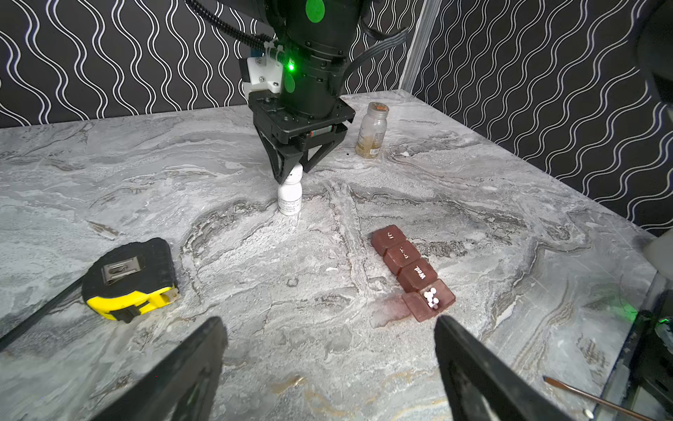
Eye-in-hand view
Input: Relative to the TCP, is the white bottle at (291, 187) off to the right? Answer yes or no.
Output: no
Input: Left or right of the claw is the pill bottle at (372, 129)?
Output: right
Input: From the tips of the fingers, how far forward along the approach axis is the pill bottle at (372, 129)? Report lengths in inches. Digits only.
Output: 15.6
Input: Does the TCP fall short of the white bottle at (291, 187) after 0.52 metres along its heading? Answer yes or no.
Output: no
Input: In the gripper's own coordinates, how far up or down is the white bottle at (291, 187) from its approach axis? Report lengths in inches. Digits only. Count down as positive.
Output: 1.7
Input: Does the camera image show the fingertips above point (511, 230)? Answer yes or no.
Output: no
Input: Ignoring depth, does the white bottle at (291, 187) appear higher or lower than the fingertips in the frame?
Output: higher
